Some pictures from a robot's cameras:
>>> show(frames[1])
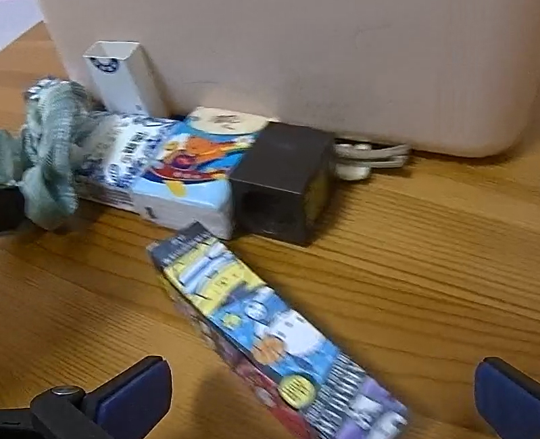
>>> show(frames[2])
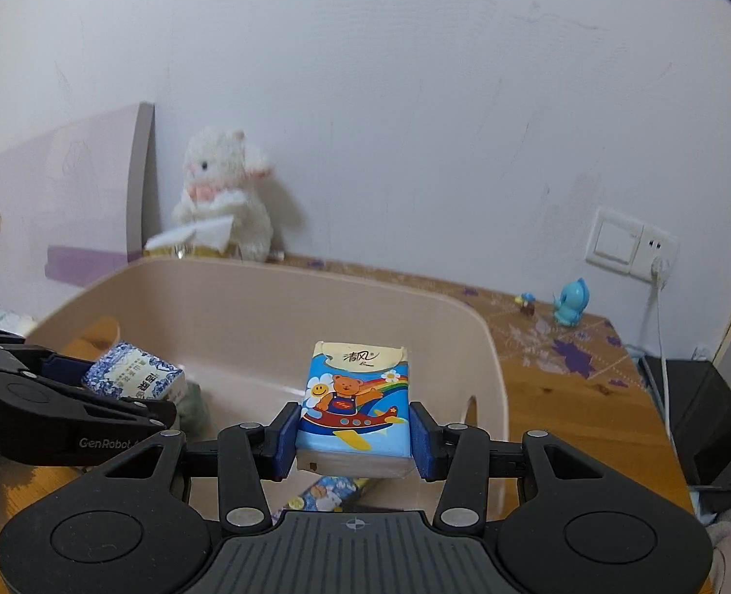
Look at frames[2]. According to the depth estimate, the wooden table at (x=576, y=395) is 35 centimetres from the camera.
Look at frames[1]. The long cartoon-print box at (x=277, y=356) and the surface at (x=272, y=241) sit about 7 centimetres from each other.
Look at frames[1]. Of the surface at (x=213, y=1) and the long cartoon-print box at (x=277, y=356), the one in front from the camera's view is the long cartoon-print box at (x=277, y=356).
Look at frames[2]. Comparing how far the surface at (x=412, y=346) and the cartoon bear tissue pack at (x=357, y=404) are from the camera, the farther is the surface at (x=412, y=346).
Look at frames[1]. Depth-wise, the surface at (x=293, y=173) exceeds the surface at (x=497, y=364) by 8 centimetres.
